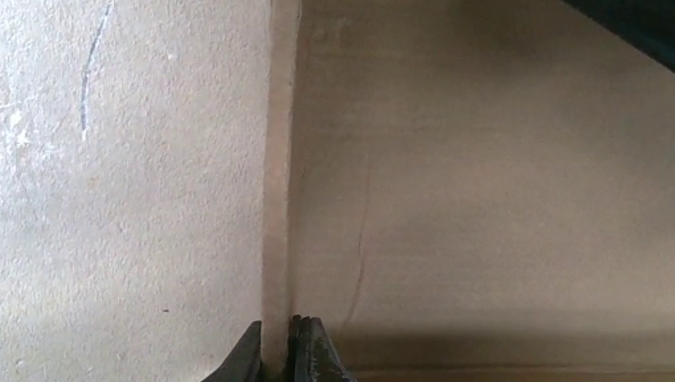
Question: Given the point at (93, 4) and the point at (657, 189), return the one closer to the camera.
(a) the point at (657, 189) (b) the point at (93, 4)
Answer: b

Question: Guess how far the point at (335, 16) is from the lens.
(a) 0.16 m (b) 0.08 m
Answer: a

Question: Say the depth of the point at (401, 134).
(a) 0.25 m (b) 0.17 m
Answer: b

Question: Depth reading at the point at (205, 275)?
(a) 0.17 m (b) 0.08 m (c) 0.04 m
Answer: a

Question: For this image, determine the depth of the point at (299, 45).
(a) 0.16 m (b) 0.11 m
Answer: a

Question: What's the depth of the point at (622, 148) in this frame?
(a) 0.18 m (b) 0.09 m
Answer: a

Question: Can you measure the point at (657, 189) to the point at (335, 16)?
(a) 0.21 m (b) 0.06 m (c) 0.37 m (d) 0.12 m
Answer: d

